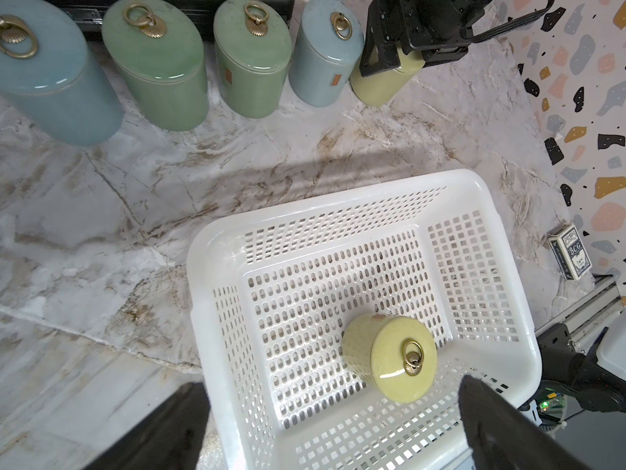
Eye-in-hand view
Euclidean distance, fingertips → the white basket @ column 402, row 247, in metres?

Approximately 0.321 m.

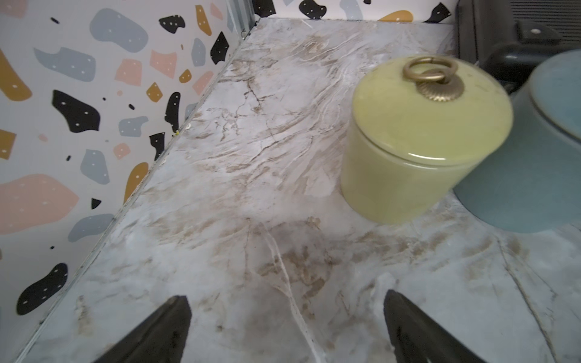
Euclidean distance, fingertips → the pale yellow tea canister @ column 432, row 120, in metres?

Approximately 0.110 m.

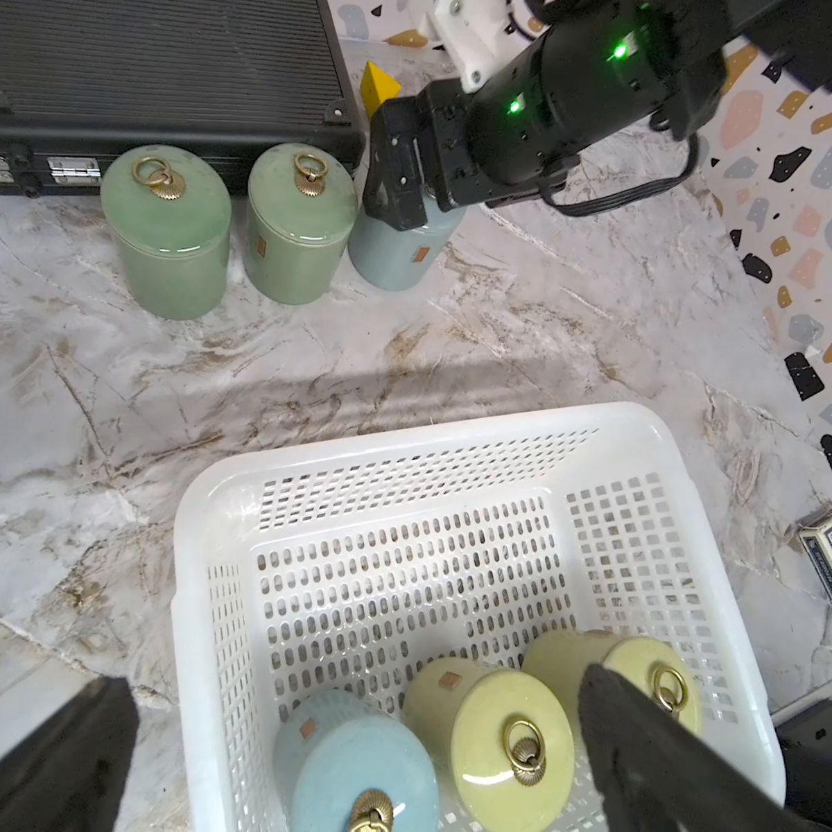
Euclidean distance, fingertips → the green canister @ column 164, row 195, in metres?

Approximately 0.297 m.

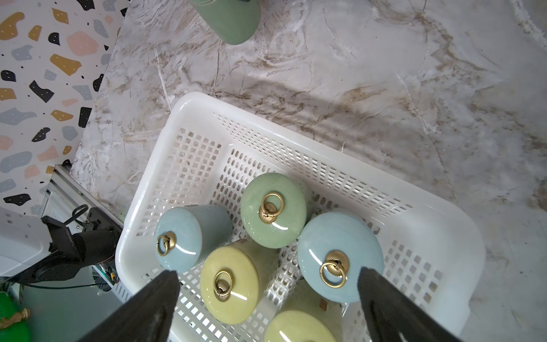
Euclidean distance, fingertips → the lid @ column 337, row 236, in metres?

Approximately 0.112 m.

